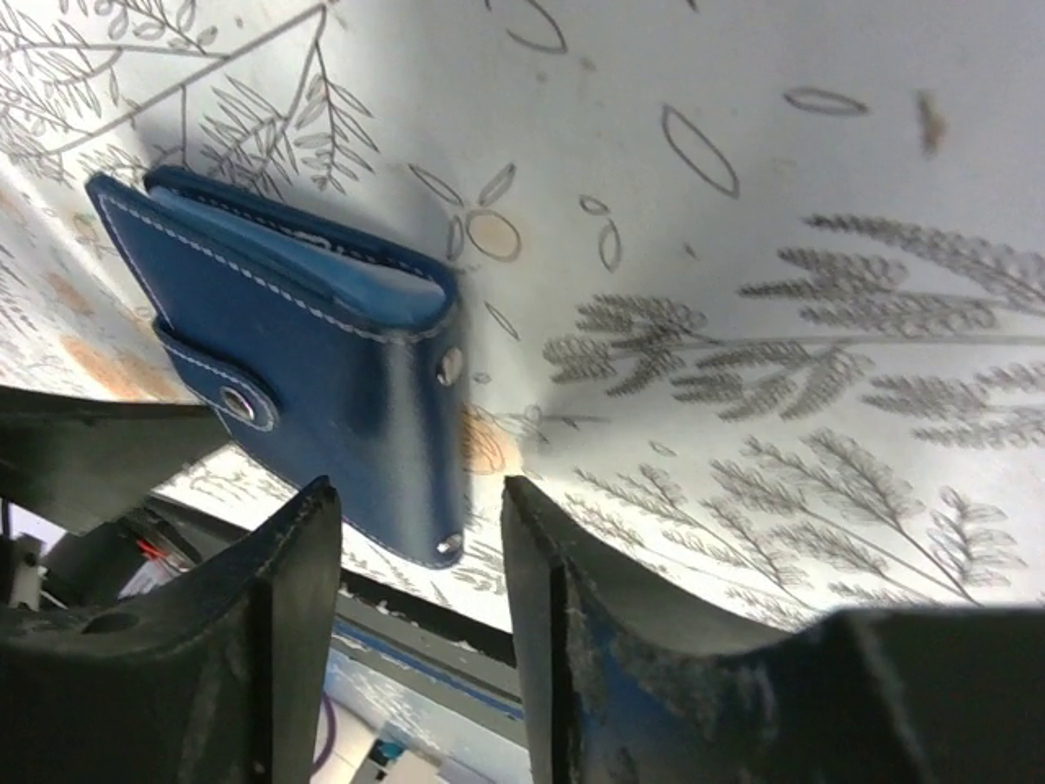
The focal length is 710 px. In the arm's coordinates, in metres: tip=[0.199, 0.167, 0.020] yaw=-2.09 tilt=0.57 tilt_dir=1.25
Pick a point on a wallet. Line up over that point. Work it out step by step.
Wallet: at (309, 311)
Going straight down, the gripper lands at: (423, 483)
Gap right in the image ≈ -0.022 m
Gap up in the image ≈ 0.044 m
Image right, in the arm's axes = (cos(yaw), sin(yaw)) = (cos(-2.09), sin(-2.09)) = (-0.496, -0.868)
Image up, in the arm's axes = (-sin(yaw), cos(yaw)) = (0.868, -0.496)
Move = gap right × image right + gap up × image up = -0.022 × (-0.496, -0.868) + 0.044 × (0.868, -0.496) = (0.049, -0.003) m
Target = tip + move = (0.199, 0.167) + (0.049, -0.003) = (0.248, 0.164) m
Length of the move = √(0.049² + (-0.003)²) = 0.049 m
Lined up to begin with (within 0.02 m)? 0.049 ≥ 0.02, so no
